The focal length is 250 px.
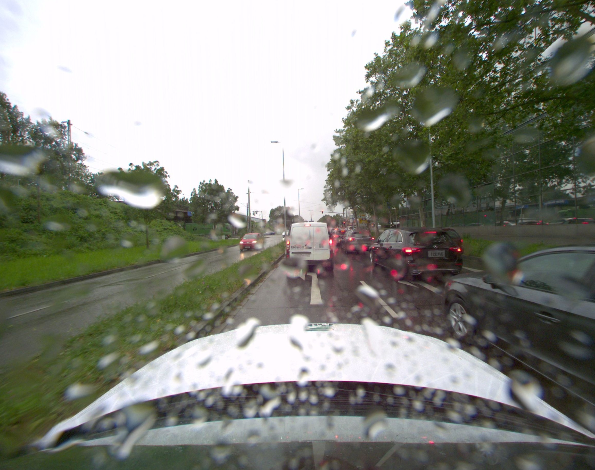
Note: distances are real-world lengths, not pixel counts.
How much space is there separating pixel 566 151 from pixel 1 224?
4461cm

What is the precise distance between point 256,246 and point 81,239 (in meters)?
13.1

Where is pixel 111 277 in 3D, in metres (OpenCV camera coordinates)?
(-9.02, 2.04, 12.71)

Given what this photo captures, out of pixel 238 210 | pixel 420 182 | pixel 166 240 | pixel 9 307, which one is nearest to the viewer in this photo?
pixel 9 307

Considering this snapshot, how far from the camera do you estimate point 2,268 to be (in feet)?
37.9

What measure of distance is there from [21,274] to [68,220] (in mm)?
14522

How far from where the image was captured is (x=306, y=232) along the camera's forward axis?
8846mm

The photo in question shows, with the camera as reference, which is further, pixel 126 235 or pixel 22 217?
pixel 126 235

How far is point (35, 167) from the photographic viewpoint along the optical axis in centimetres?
1950

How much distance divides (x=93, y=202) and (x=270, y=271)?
30418 mm

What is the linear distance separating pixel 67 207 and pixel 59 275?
18.8 meters

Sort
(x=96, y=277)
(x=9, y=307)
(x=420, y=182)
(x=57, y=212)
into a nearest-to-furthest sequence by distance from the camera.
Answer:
1. (x=9, y=307)
2. (x=96, y=277)
3. (x=420, y=182)
4. (x=57, y=212)

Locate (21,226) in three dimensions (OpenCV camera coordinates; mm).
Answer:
(-19453, -633, 18698)

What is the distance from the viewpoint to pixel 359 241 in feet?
47.4

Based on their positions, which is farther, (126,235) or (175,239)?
(175,239)

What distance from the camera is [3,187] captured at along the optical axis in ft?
54.3

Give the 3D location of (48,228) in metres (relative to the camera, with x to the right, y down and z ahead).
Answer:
(-18.60, -0.48, 19.74)

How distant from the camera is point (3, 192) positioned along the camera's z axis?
54.9 feet

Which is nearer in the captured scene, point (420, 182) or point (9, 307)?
point (9, 307)

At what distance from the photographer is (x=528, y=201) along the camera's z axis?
2005 cm

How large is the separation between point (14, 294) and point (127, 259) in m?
6.74

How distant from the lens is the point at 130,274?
14.1 meters

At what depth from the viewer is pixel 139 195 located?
1997 cm
